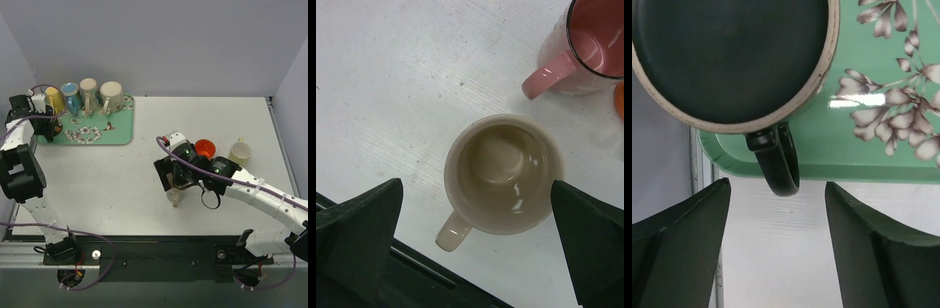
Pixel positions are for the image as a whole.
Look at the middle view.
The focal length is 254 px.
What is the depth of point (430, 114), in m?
0.322
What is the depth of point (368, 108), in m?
0.323
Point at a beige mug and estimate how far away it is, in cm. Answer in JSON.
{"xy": [502, 174], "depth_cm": 32.2}
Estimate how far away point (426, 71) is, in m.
0.318
